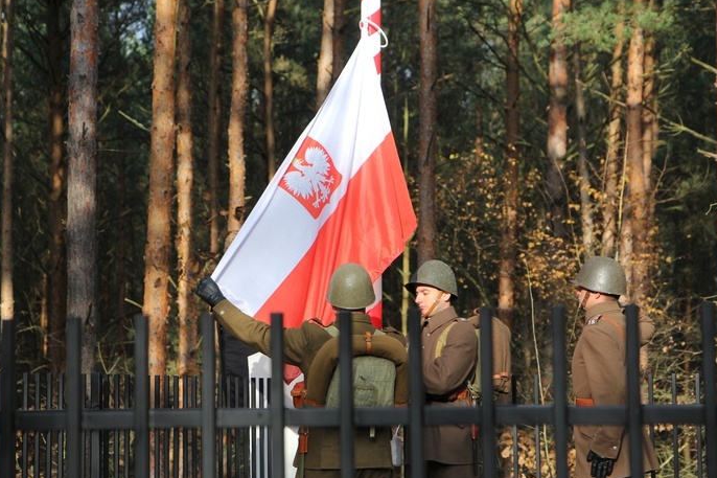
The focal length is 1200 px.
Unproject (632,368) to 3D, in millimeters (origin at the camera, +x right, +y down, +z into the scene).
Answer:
(685, 324, 2988)

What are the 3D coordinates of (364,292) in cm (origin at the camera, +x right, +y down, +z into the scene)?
(3, 25, 564)

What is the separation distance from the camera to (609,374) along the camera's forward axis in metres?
6.00

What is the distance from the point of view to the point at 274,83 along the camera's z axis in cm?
3004

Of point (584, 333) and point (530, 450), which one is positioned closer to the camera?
point (584, 333)

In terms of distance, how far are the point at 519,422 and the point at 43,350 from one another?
88.1ft

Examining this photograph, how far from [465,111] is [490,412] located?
27955mm

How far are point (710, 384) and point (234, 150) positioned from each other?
672 inches

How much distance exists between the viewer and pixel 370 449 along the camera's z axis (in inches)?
210

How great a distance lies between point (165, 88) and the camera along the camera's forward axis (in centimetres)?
1544

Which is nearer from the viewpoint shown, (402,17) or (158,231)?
(158,231)

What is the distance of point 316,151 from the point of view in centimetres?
813

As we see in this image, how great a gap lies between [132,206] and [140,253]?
204cm

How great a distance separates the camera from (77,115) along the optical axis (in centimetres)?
1214

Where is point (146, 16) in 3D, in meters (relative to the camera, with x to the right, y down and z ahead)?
(-5.25, -5.52, 29.71)

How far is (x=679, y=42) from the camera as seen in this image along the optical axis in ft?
77.3

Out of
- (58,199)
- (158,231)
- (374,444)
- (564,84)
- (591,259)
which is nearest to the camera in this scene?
(374,444)

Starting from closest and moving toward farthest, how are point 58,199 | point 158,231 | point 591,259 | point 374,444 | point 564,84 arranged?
point 374,444 → point 591,259 → point 158,231 → point 564,84 → point 58,199

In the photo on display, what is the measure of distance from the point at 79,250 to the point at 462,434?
6636 mm

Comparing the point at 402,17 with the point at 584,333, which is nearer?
the point at 584,333

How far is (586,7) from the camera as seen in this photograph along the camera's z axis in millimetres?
18343

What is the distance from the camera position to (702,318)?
301cm

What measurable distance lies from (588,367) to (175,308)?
2172 cm
